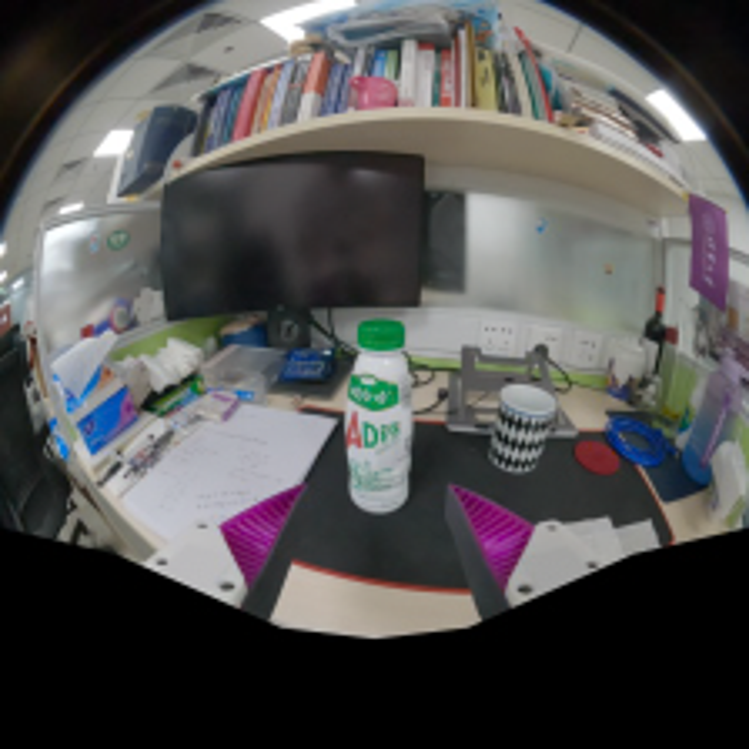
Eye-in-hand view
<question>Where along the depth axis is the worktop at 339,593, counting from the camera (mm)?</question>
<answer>Maybe 196mm.</answer>
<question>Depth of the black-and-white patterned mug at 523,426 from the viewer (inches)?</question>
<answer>12.4in, roughly.</answer>
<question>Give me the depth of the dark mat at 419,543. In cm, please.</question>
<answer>The dark mat at 419,543 sits about 24.9cm away.</answer>
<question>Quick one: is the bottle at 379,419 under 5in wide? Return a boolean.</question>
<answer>True</answer>
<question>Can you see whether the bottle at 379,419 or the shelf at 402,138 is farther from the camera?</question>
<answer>I think the shelf.</answer>
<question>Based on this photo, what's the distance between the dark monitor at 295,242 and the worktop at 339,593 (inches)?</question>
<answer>About 21.6in, straight-line.</answer>
